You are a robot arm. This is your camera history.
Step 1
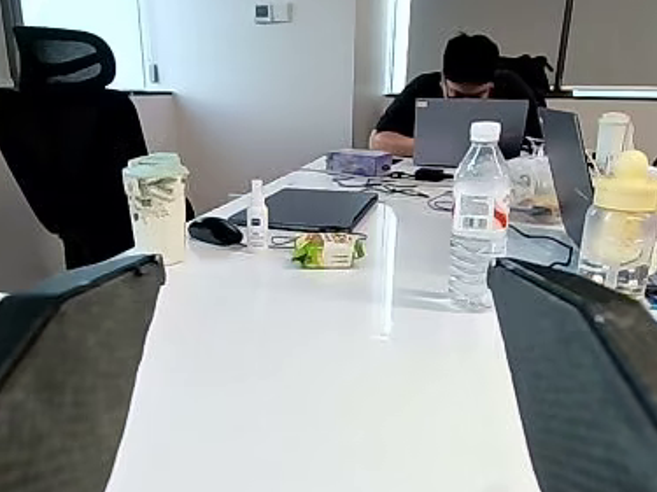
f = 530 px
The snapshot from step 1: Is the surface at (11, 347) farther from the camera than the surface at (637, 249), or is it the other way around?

the surface at (637, 249)

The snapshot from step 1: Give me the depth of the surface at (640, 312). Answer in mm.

roughly 67 millimetres

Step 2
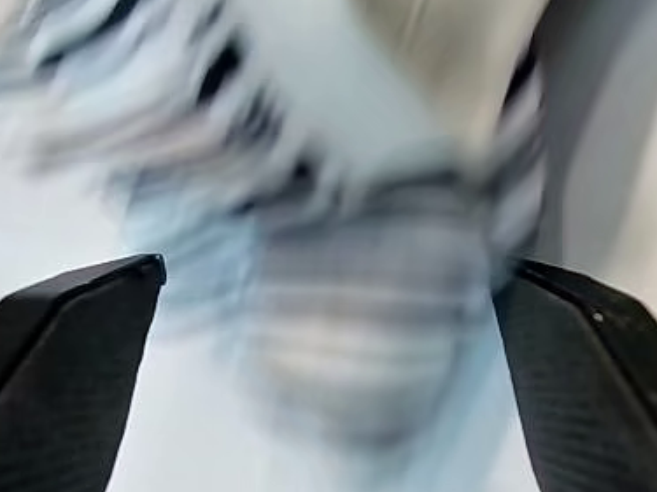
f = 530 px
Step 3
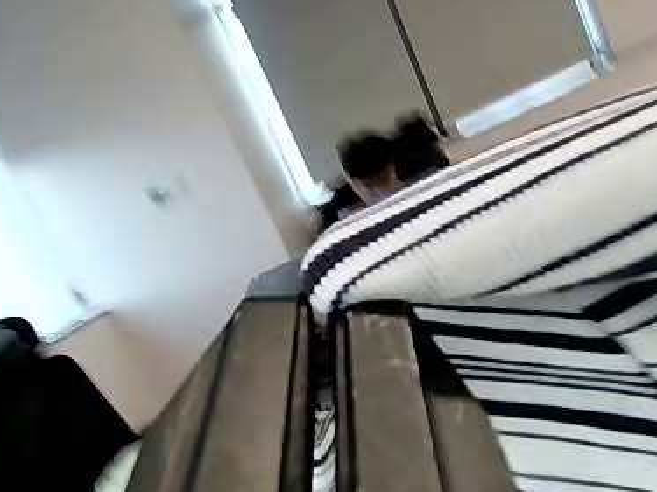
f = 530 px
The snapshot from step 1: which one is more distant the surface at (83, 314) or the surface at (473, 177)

the surface at (473, 177)

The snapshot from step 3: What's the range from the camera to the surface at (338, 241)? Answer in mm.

roughly 84 millimetres

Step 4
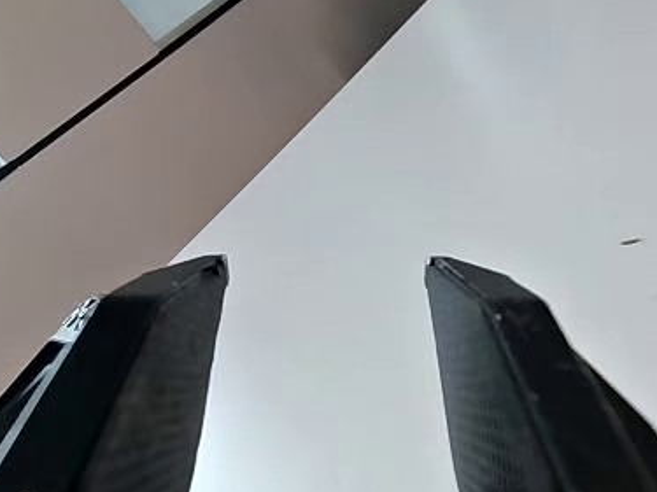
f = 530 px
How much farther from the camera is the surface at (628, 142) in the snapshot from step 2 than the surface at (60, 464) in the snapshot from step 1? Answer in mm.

39 millimetres

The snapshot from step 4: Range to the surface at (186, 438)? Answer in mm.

roughly 77 millimetres

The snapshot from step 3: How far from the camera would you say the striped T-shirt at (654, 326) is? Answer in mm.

roughly 105 millimetres

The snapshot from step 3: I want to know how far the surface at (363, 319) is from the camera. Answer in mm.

roughly 75 millimetres

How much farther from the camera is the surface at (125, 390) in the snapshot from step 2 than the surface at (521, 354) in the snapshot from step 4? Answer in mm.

26 millimetres

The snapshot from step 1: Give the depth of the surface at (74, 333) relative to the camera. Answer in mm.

roughly 71 millimetres

